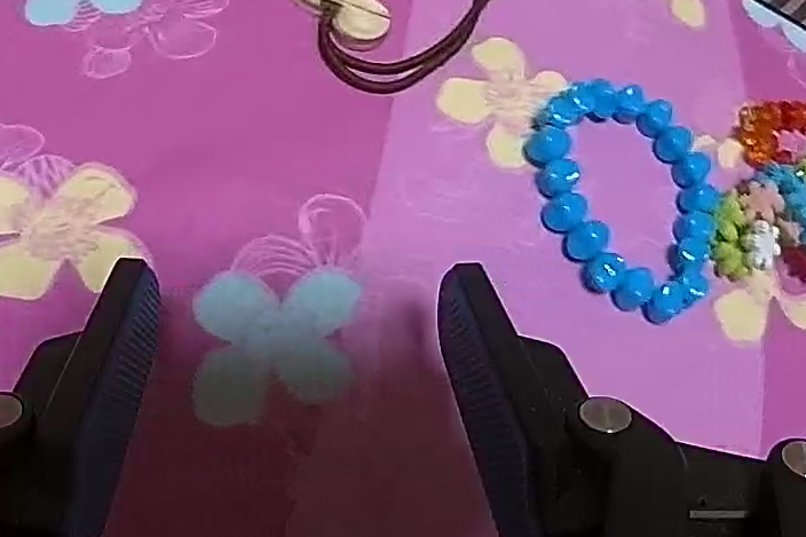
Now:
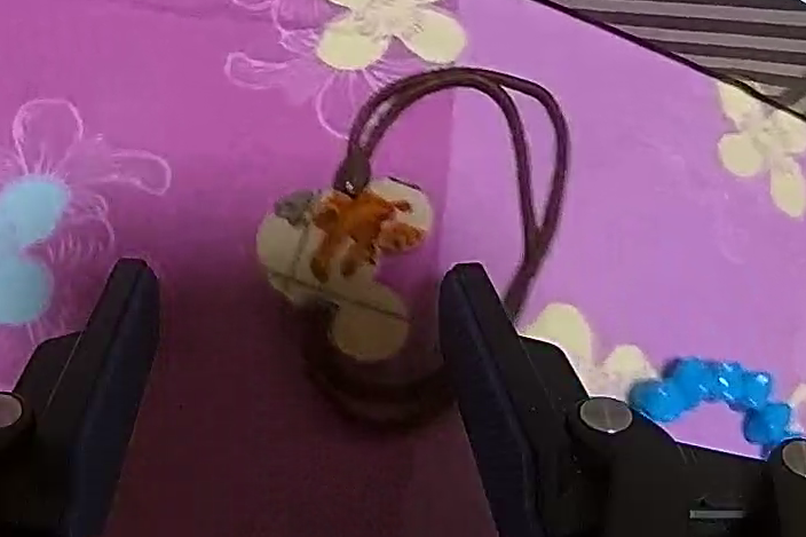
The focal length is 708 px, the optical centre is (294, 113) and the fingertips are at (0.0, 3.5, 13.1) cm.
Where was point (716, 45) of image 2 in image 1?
out of view
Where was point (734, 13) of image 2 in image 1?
out of view
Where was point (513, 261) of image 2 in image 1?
[465, 6]
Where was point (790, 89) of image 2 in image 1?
out of view
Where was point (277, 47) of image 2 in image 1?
out of view
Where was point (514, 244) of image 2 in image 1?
out of view
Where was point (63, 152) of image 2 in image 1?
out of view
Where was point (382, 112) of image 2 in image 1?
out of view
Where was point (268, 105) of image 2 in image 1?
out of view
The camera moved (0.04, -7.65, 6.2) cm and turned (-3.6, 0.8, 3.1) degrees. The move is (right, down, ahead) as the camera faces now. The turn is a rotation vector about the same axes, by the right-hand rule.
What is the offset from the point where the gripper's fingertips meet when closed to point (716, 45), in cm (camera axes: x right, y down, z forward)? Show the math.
Same point in image 1: out of view, so can't triangulate
Depth: about 15.5 cm
Right of the camera: about 10.6 cm
Down from the camera: about -1.7 cm
Offset = (right, down, depth) - fingertips = (10.6, -1.7, 15.5) - (0.0, 3.5, 13.1) = (10.6, -5.2, 2.4) cm
If I closed now, would that point be between the fingertips? no
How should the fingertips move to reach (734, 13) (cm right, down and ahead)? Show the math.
Same point in image 1: out of view, so can't triangulate
Depth: about 14.3 cm
Right of the camera: about 10.4 cm
Down from the camera: about -2.4 cm
Offset = (right, down, depth) - fingertips = (10.4, -2.4, 14.3) - (0.0, 3.5, 13.1) = (10.4, -5.9, 1.2) cm
If I closed now, would that point be between the fingertips? no
